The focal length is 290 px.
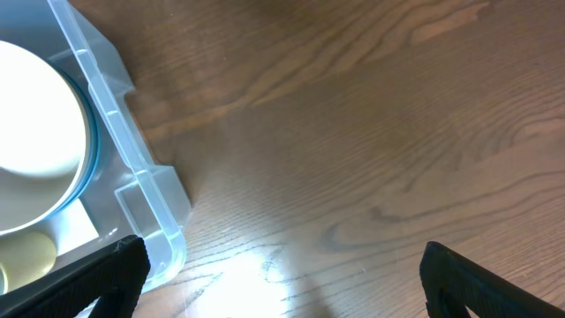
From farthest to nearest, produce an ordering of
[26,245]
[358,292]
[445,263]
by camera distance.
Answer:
[358,292] → [26,245] → [445,263]

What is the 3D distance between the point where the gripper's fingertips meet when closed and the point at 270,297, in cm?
31.1

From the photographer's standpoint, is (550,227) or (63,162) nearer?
(63,162)

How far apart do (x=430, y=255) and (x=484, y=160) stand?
1.214ft

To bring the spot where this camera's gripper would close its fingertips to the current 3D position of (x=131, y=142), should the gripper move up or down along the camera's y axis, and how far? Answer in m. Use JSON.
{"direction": "up", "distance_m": 0.047}

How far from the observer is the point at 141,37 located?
34.1cm

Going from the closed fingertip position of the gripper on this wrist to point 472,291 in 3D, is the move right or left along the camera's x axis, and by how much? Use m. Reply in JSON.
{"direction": "right", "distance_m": 0.047}

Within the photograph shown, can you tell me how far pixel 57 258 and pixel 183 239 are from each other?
0.737 ft

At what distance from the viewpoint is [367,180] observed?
0.37 meters

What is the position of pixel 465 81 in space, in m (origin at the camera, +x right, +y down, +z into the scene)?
(0.244, -0.100, 0.373)

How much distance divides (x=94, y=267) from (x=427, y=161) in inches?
15.25

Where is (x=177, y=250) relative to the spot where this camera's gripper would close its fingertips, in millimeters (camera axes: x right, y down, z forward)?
(-82, 39, 132)

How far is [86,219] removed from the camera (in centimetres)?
33.8

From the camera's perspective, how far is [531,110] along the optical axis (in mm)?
382

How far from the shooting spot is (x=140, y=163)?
8.82 inches

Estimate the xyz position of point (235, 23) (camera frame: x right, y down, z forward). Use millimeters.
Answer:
(-55, -164, 348)

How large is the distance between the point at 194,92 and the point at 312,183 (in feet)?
0.61

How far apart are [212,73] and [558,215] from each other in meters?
0.50

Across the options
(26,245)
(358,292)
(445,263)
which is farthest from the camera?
(358,292)

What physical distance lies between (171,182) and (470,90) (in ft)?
1.30

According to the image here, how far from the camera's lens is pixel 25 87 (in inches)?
11.10

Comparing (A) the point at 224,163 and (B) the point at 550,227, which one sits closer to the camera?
(A) the point at 224,163

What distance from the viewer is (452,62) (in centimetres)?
37.1

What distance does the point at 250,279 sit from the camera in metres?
0.37

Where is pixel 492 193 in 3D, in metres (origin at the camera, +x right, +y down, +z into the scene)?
(0.287, 0.049, 0.384)

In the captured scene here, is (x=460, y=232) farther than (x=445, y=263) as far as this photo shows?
Yes

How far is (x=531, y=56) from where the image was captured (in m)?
0.38
